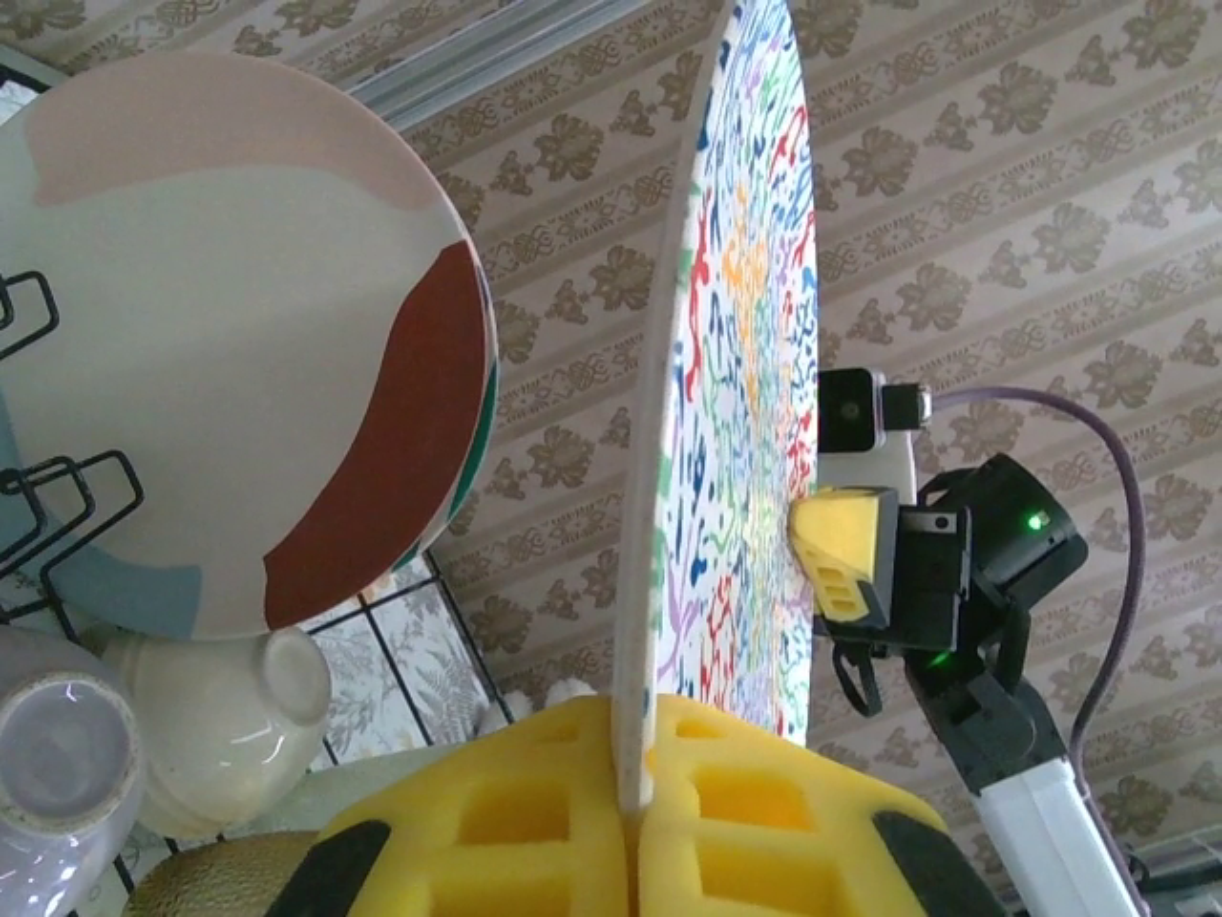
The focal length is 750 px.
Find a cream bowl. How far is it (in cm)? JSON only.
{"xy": [231, 711], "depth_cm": 32.3}
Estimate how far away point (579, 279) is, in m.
0.757
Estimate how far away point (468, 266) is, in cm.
31.6
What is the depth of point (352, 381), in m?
0.322
